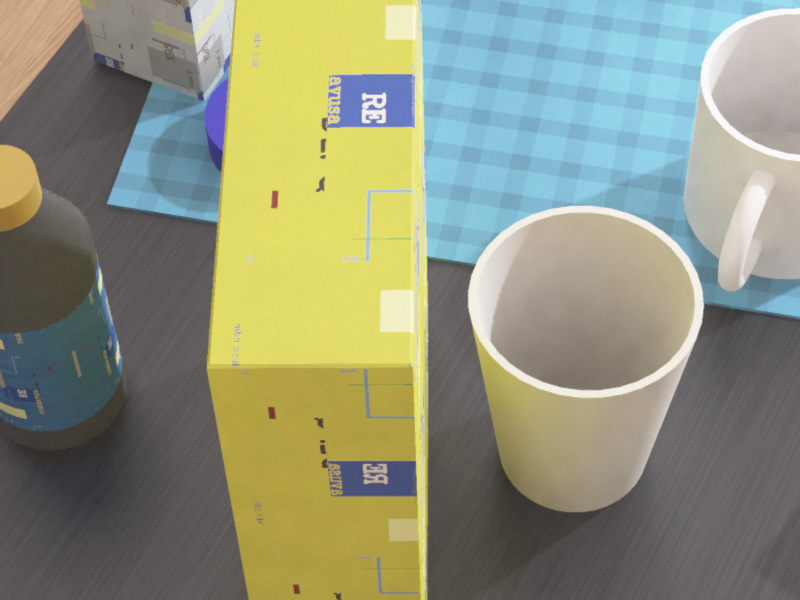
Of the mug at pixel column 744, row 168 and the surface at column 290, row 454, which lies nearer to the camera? surface at column 290, row 454
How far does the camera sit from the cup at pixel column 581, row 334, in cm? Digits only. 83.0
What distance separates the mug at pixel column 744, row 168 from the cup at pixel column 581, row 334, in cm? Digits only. 9.5
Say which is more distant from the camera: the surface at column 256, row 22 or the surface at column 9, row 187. surface at column 9, row 187
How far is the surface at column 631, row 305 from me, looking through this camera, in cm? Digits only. 80.7
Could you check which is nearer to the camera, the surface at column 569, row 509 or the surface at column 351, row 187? surface at column 351, row 187
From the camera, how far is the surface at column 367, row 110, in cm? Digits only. 58.8
